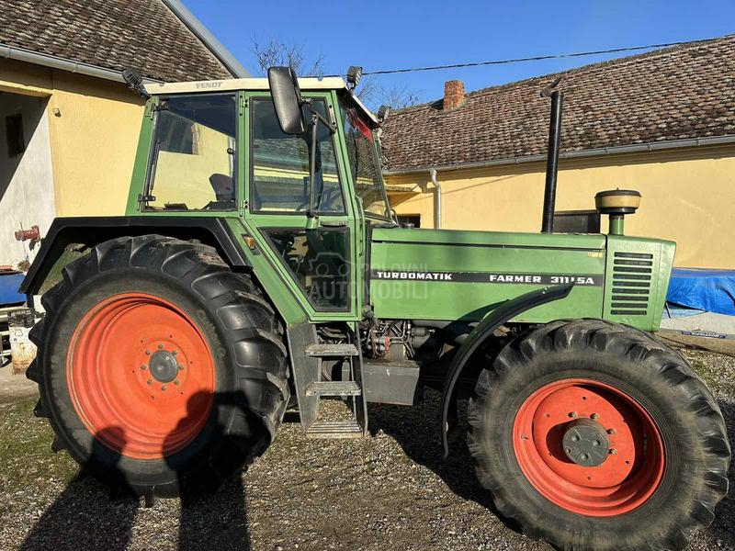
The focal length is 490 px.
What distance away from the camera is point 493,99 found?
1265 cm

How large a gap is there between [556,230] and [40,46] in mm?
6255

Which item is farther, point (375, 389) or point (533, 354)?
point (375, 389)

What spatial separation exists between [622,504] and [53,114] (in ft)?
24.0

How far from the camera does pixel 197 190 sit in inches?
117

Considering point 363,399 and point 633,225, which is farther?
point 633,225

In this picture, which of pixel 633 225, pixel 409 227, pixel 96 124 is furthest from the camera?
pixel 633 225

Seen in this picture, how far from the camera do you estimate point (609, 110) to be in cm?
996

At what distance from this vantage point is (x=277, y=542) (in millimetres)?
2338

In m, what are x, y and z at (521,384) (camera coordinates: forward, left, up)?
(2.32, -0.73, -0.52)

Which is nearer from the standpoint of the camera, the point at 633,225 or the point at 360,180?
the point at 360,180

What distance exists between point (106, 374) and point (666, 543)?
9.78 feet

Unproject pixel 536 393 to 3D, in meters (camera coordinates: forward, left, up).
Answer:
(2.35, -0.81, -0.57)

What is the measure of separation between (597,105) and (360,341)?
31.8 ft

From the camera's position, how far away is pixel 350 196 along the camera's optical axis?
9.18 feet

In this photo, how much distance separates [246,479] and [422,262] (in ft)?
5.44

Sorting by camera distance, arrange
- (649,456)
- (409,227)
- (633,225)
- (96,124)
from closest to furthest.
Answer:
1. (649,456)
2. (409,227)
3. (96,124)
4. (633,225)

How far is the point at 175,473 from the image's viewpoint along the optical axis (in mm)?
2527

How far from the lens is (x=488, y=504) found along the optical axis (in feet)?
8.63

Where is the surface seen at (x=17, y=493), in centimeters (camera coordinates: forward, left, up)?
(277, 198, -124)

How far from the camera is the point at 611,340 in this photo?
7.19 feet

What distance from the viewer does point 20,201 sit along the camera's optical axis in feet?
23.0

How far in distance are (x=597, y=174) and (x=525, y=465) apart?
8615 millimetres
